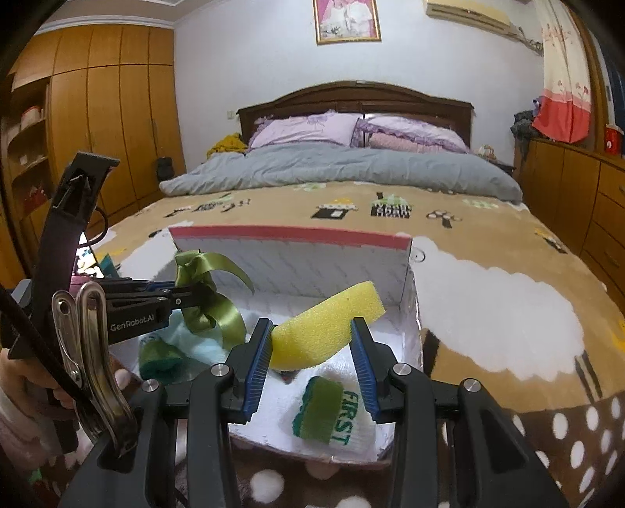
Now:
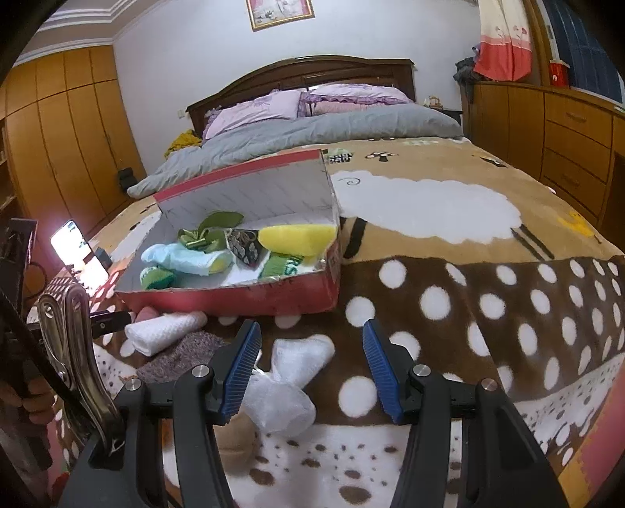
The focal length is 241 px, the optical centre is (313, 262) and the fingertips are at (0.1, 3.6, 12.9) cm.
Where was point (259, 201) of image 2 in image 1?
[305, 275]
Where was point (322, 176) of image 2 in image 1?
[401, 270]
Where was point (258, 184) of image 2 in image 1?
[310, 256]
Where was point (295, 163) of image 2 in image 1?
[369, 247]
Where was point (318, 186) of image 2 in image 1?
[390, 278]
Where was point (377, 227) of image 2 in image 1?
[449, 350]
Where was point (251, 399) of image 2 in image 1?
out of view
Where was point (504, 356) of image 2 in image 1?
out of view
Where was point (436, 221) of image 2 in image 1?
[507, 341]
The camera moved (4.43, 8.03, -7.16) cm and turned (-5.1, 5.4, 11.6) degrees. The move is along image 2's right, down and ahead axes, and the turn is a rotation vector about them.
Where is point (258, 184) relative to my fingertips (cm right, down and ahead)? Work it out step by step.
In image 1: (310, 256)
Lens distortion: too large to triangulate
Estimated depth ≈ 29.7 cm
Right of the camera ≈ -7.1 cm
Down from the camera ≈ -10.2 cm
Offset = (right, down, depth) - fingertips = (-7.1, -10.2, 29.7) - (0.1, 3.6, 12.9) = (-7.2, -13.8, 16.8) cm
Would closing now pinch that exact spot? no
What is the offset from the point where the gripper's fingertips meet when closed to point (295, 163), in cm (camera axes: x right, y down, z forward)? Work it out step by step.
In image 1: (369, 247)
Lens distortion: too large to triangulate
Estimated depth ≈ 27.1 cm
Right of the camera ≈ -2.1 cm
Down from the camera ≈ -11.8 cm
Offset = (right, down, depth) - fingertips = (-2.1, -11.8, 27.1) - (0.1, 3.6, 12.9) = (-2.2, -15.4, 14.2) cm
Would closing now pinch that exact spot? no
